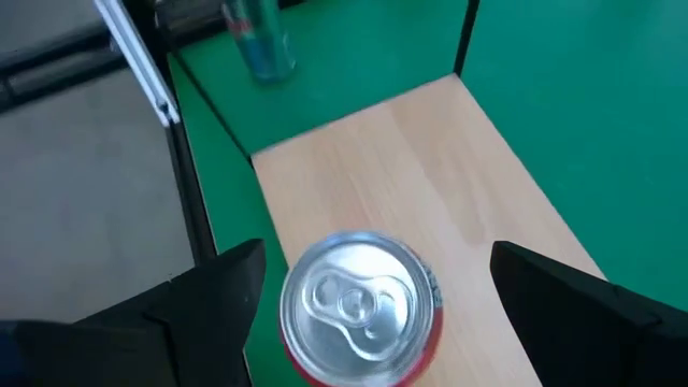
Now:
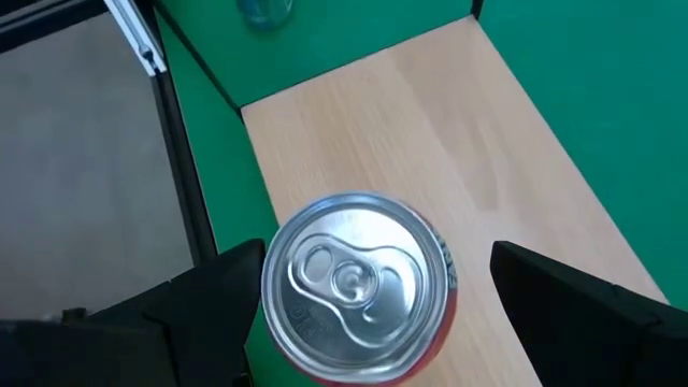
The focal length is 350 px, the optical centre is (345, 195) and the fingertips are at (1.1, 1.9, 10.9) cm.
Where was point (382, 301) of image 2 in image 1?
[381, 320]
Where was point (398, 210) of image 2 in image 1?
[392, 244]
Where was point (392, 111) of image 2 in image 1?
[389, 158]
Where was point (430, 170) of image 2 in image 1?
[422, 209]
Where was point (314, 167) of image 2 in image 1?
[319, 208]
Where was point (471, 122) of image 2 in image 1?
[458, 167]
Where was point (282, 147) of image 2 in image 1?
[289, 191]
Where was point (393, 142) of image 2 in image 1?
[390, 186]
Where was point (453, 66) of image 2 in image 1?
[440, 118]
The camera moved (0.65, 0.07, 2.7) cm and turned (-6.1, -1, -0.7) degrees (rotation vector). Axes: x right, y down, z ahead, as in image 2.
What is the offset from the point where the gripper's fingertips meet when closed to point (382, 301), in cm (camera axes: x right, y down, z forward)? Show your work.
In image 1: (381, 320)
Lens distortion: small
With the camera's turn undone = (381, 320) rotated by (6.1, 1, 0.7) degrees = (385, 280)
Parallax in y = 280 − 301 = -21 px
Pixels from centre = 280 − 195 = 85 px
Depth = (focal length × move down − pixels from centre × move ahead) / parallax = (350 × 0.07 − 85 × 2.7) / (-21) = (24.5 − 229.5) / (-21) = -205 / (-21) = 9.8 cm
Right of the camera = (x − centre x) × depth / focal length = (382 − 345) × 9.8 / 350 = 1.0 cm
Down from the camera = (y − centre y) × depth / focal length = (301 − 195) × 9.8 / 350 = 3.0 cm
From the fingertips = (right, down, depth) − fingertips = (1.0, 3.0, 9.8) − (1.1, 1.9, 10.9) = (-0.1, 1.1, -1.1) cm
If I closed now, would that point be between the fingertips? yes
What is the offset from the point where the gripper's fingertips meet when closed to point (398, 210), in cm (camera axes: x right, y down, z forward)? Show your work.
In image 1: (392, 244)
Lens distortion: small
With the camera's turn undone = (392, 244) rotated by (6.1, 1, 0.7) degrees = (397, 207)
Parallax in y = 207 − 210 = -3 px, too small to triangulate
Estimated depth ≈ 11.4 cm
Right of the camera = (x − centre x) × depth / focal length = (398 − 345) × 11.4 / 350 = 1.7 cm
Down from the camera = (y − centre y) × depth / focal length = (210 − 195) × 11.4 / 350 = 0.5 cm
From the fingertips = (right, down, depth) − fingertips = (1.7, 0.5, 11.4) − (1.1, 1.9, 10.9) = (0.6, -1.4, 0.5) cm
If I closed now, would that point be between the fingertips? maybe
